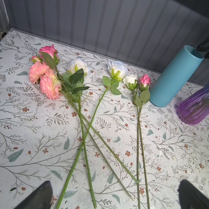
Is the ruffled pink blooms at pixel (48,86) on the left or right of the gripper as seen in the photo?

left

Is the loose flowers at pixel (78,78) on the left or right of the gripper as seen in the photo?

left

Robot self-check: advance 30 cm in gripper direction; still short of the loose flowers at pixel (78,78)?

yes

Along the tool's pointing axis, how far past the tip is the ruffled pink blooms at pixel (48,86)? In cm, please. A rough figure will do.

30 cm

